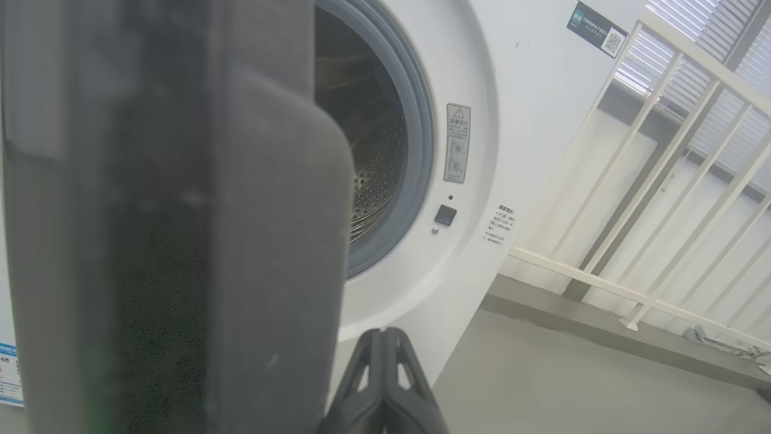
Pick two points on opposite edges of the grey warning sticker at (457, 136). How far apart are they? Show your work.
True size ≈ 8.0 cm
Opposite edges: (455, 182), (459, 105)
Apparent size = √((459 − 455)² + (182 − 105)²) = 77 px
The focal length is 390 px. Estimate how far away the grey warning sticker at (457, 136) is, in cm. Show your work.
Distance from the camera = focal length × true size ÷ apparent size = 390 × 8.0 ÷ 77 = 40.5 cm
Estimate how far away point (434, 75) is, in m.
0.38
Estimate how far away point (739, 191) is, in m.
1.25
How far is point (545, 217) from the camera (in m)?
1.41
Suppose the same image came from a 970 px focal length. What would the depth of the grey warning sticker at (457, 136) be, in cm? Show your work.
Distance from the camera = focal length × true size ÷ apparent size = 970 × 8.0 ÷ 77 = 100.8 cm
